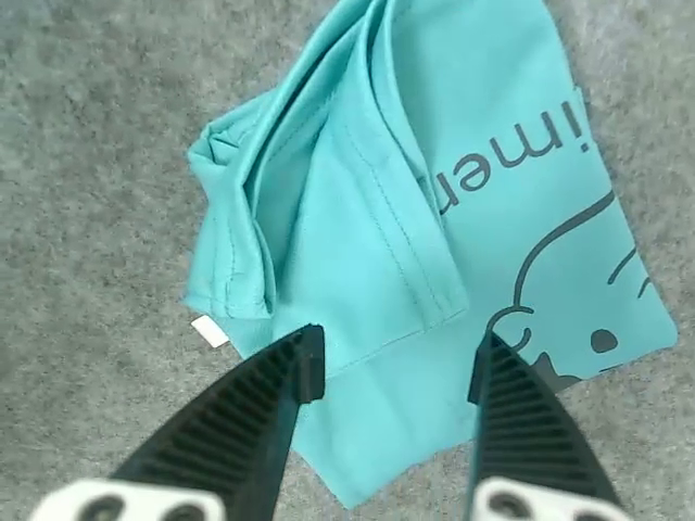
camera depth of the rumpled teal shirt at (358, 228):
16.7 centimeters.
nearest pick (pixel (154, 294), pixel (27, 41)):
Pixel (27, 41).
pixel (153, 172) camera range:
17.5 centimeters.
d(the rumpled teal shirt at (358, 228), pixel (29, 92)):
12.0 centimeters.
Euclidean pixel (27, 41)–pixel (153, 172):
5.5 centimeters.
